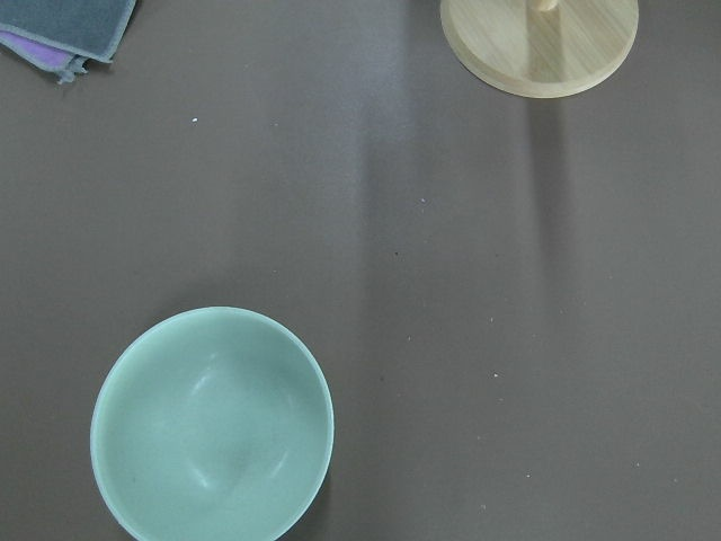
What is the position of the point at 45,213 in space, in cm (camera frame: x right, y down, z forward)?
(-23.0, -4.0, 37.9)

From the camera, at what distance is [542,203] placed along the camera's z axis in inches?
14.62

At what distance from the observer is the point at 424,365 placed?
0.347 metres

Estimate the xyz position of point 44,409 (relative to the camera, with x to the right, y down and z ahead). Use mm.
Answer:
(-211, 94, 346)

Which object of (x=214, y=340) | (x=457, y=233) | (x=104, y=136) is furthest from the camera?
(x=104, y=136)

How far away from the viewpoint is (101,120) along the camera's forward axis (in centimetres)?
39.6

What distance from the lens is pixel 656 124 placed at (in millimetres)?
383

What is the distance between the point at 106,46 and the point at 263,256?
0.696 ft

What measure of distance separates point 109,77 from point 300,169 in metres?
0.170

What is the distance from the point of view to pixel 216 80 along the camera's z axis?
402 mm

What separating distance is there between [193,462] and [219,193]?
185 millimetres

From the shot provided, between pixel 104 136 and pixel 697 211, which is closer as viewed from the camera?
pixel 697 211

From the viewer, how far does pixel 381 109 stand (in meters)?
0.392

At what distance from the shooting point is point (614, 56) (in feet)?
1.267

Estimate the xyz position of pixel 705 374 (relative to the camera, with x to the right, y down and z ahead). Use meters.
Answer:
(0.226, 0.069, 0.341)

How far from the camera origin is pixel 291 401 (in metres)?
0.336

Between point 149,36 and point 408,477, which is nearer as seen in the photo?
point 408,477

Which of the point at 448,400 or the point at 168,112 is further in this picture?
the point at 168,112

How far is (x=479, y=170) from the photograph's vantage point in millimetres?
379

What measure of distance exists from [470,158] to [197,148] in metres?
0.202

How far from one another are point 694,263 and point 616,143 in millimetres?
100

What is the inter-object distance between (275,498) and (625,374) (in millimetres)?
236

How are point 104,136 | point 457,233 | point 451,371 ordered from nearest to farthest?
point 451,371
point 457,233
point 104,136
